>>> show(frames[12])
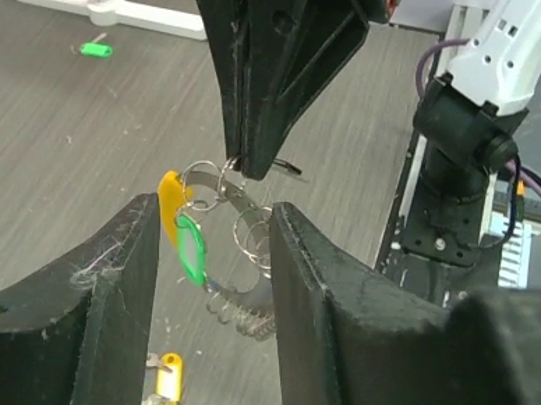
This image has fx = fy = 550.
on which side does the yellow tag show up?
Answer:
left
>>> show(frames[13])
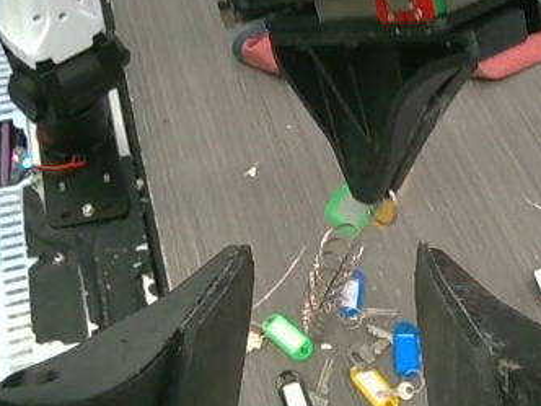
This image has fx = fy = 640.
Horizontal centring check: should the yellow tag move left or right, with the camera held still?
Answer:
left
